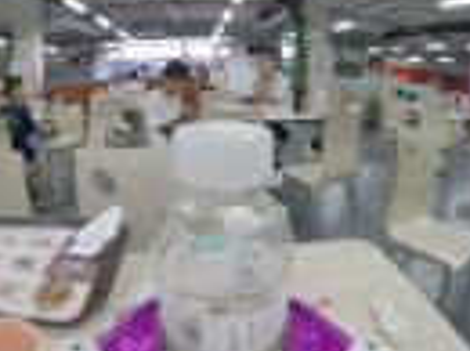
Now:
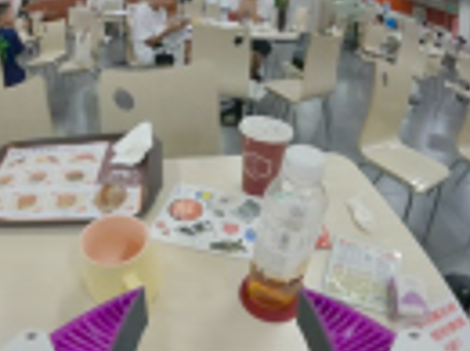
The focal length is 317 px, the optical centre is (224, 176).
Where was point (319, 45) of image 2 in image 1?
[337, 121]
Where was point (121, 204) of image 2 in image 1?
[61, 303]
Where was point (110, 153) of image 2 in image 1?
[70, 241]
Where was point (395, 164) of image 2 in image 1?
[427, 243]
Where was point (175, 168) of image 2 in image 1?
[140, 264]
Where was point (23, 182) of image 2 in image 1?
out of view
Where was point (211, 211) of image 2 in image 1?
hidden
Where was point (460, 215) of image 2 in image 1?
out of view
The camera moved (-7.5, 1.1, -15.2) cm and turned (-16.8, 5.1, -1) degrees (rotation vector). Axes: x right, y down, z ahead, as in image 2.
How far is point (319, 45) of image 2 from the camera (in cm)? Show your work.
In image 1: (337, 121)
Lens distortion: too large to triangulate
Depth by eye ≈ 179.0 cm
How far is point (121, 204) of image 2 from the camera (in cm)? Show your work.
In image 1: (61, 303)
Lens distortion: too large to triangulate
Depth by eye ≈ 52.0 cm
